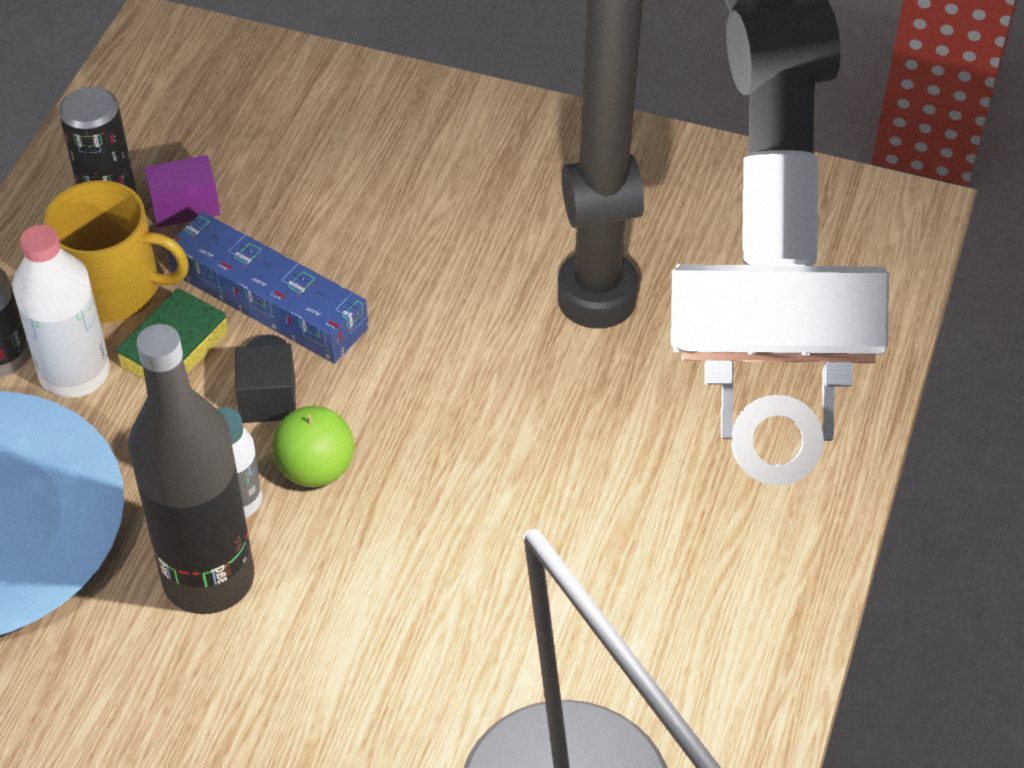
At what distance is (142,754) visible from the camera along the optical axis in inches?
61.76

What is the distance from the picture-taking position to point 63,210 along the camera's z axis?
1.82 metres

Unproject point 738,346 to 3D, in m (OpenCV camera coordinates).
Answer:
(0.145, -0.024, 1.306)

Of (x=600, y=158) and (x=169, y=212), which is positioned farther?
(x=169, y=212)

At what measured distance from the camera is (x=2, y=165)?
2851mm

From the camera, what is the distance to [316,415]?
169.4cm

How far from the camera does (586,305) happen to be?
180.8 centimetres

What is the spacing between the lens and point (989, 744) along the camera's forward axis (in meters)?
2.29

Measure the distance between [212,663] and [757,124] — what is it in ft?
2.09

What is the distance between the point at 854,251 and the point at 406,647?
585mm

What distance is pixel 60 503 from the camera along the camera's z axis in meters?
1.71

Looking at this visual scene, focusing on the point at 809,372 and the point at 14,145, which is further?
the point at 14,145

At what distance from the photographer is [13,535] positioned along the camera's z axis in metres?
1.69

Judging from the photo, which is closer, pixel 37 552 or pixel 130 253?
pixel 37 552

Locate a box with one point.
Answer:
[271,288]

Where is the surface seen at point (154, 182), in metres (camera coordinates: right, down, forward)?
(-0.331, -0.186, 1.886)

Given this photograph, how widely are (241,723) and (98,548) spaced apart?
200 mm

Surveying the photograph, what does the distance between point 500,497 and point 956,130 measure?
1275 millimetres
